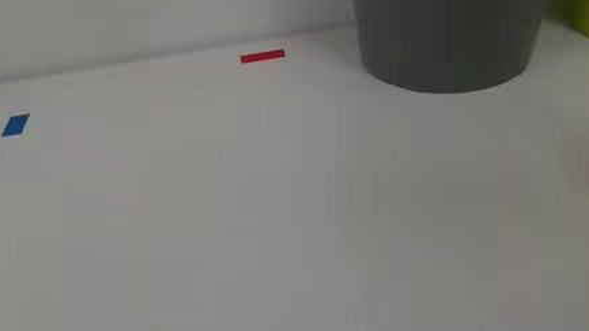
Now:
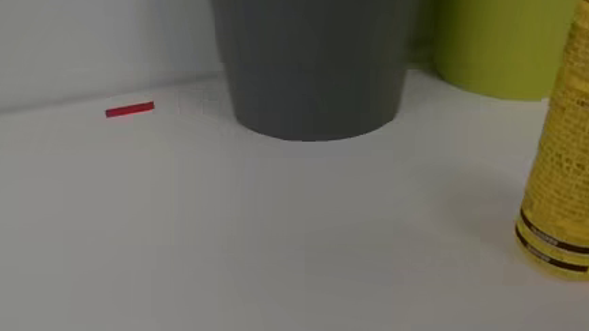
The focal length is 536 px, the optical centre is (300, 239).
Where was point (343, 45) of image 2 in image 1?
out of view
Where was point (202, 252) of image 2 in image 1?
[330, 191]
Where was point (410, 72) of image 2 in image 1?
[543, 24]
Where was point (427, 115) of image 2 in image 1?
[559, 69]
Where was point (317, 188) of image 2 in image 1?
[441, 138]
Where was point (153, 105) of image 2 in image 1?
[283, 52]
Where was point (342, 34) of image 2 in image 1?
out of view
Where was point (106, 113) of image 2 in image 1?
[241, 59]
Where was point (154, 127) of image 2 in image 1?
[286, 73]
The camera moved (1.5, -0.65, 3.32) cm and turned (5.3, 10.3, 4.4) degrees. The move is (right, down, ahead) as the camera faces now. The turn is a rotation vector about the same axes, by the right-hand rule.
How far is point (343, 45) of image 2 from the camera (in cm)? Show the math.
In image 1: out of view, so can't triangulate
Depth by eye ≈ 39.5 cm
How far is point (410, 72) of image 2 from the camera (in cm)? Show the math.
In image 1: (543, 24)
Lens distortion: small
With the camera's turn undone = (543, 24) rotated by (-5.3, -10.3, -4.4) degrees = (415, 77)
Disparity in x = 415 - 410 = 5 px, too small to triangulate
Depth by eye ≈ 55.5 cm
